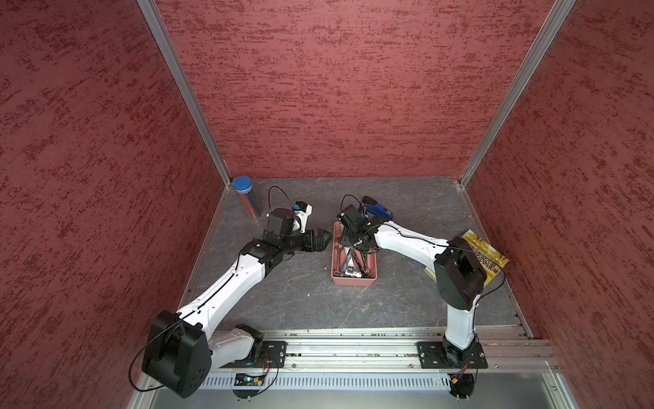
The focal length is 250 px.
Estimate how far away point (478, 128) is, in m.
1.053
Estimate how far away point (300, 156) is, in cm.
116.5
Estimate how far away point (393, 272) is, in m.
0.935
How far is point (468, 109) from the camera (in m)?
0.980
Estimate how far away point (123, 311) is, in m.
0.656
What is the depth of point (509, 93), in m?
0.908
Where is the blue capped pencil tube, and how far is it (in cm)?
(242, 185), 93.7 cm
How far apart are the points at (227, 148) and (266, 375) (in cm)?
90.3
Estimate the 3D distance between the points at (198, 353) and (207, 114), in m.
0.893
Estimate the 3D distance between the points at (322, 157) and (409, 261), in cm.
59.8
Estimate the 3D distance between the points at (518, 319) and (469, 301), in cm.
54.5
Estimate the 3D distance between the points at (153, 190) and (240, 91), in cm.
45.9
